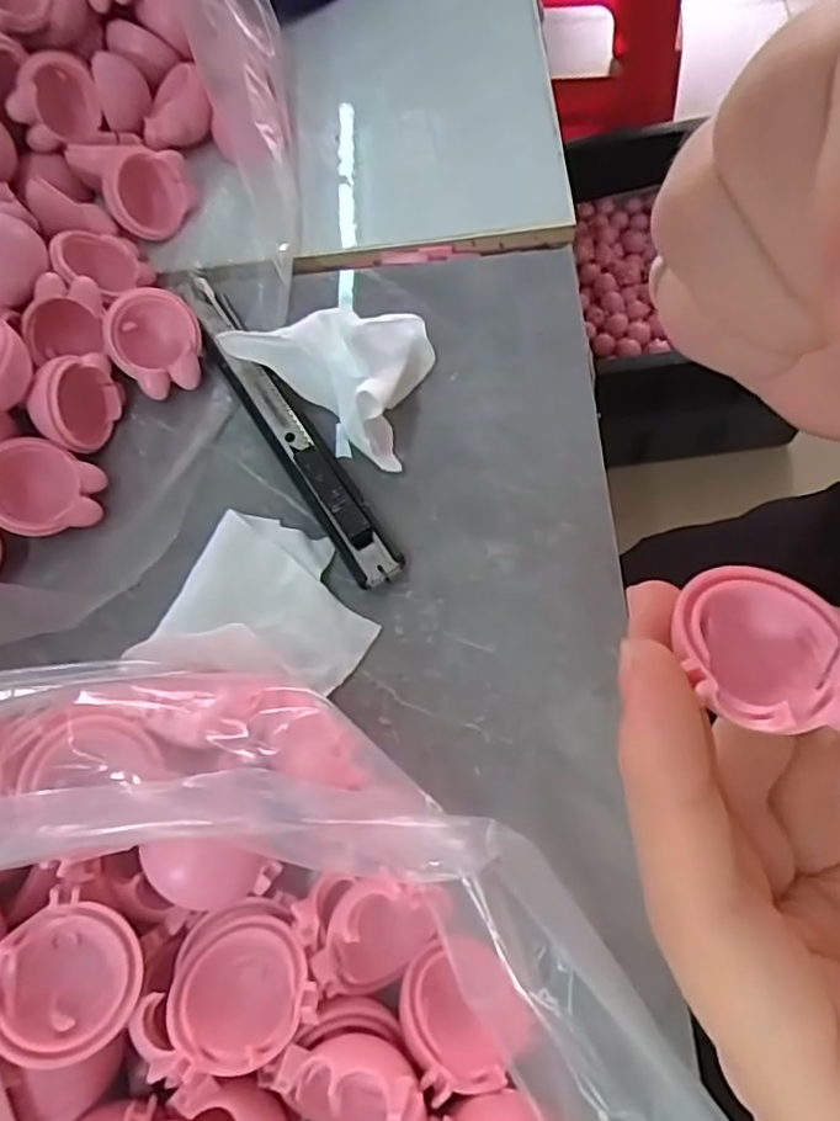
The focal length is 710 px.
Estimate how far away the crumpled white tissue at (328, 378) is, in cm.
22.2
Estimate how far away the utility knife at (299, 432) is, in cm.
22.5
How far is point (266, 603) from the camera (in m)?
0.200
